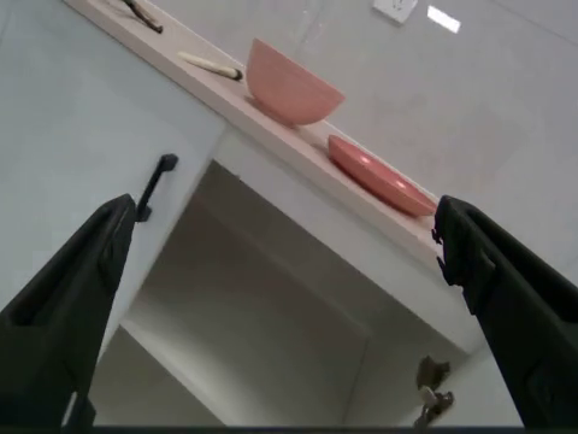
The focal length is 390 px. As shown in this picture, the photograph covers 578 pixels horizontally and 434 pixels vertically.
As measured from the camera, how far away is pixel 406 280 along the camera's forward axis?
402 mm

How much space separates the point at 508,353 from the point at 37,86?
0.66 meters

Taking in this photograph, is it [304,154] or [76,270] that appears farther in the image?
[304,154]

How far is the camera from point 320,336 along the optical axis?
2.710 feet

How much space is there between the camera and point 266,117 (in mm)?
487

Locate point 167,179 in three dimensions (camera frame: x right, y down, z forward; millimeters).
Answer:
(-155, -48, 488)

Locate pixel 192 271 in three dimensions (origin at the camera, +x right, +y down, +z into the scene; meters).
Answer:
(-0.193, 0.108, 0.763)

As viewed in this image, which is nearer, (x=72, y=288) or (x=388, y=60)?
(x=72, y=288)

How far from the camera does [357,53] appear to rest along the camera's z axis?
3.116 feet

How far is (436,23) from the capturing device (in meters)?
0.88

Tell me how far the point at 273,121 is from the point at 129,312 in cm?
36.4

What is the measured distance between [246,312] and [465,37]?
740mm

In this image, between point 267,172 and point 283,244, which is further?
point 283,244

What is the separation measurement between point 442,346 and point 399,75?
25.74 inches

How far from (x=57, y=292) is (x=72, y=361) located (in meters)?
0.01

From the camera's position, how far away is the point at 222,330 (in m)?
0.68

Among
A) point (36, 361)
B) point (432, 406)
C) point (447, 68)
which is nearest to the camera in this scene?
point (36, 361)

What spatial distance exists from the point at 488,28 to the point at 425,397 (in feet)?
2.53

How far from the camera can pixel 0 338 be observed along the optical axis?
2.58 inches

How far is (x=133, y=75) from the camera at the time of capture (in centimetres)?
48.0

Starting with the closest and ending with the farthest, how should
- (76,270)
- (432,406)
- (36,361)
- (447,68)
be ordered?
(36,361) < (76,270) < (432,406) < (447,68)

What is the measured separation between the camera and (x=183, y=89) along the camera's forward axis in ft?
1.50

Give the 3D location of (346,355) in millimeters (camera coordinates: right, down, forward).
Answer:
(116, 285, 821)
